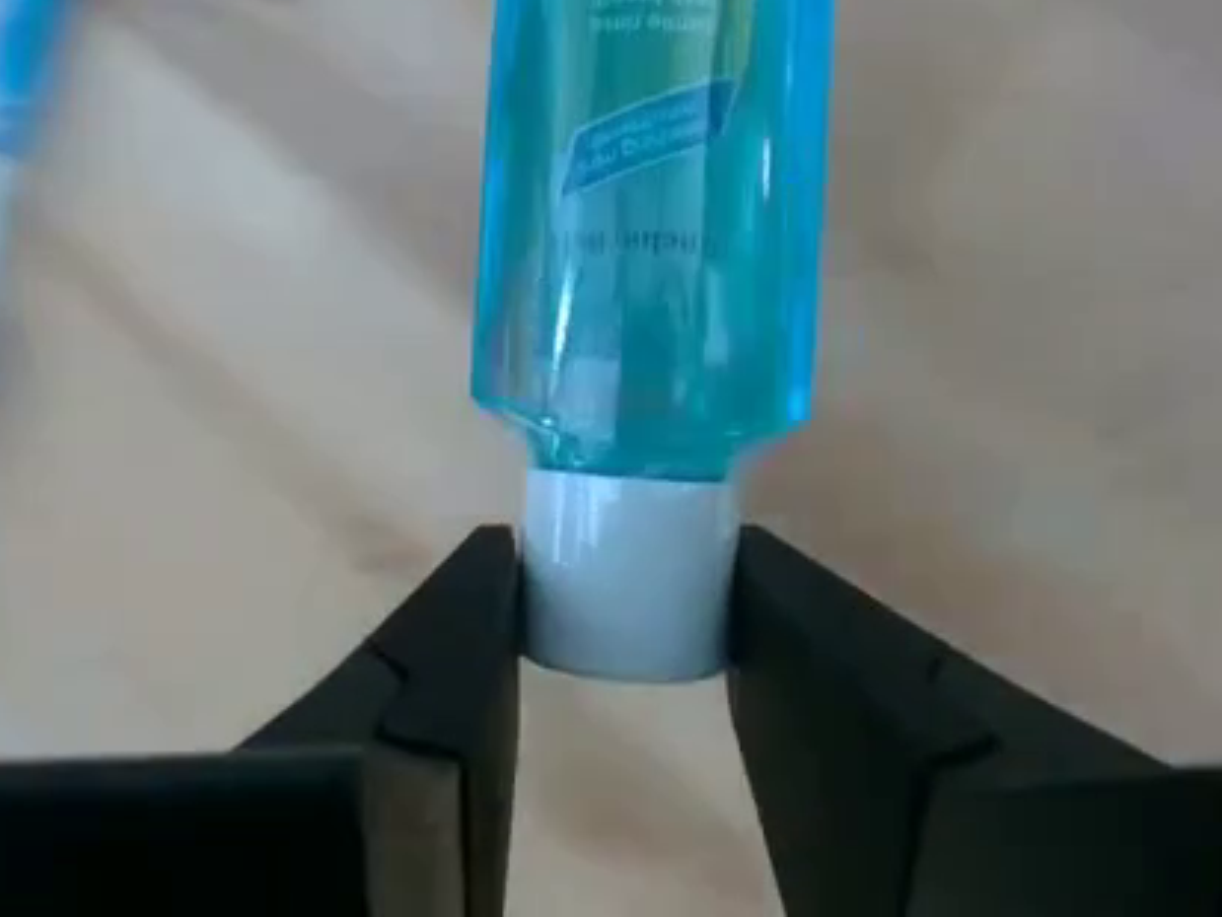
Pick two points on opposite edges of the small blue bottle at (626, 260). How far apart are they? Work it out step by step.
True span ≈ 3.3 cm
Edge pixels: (482, 252), (818, 271)
Apparent span = √((818 − 482)² + (271 − 252)²) = 337 px
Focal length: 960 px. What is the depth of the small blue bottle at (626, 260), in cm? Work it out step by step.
Depth = focal length × true span / apparent span = 960 × 3.3 / 337 = 9.4 cm
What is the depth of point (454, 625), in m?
0.08
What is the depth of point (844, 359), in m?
0.15
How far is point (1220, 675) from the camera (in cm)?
13.3
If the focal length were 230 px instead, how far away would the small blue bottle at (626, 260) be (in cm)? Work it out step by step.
Depth = focal length × true span / apparent span = 230 × 3.3 / 337 = 2.3 cm
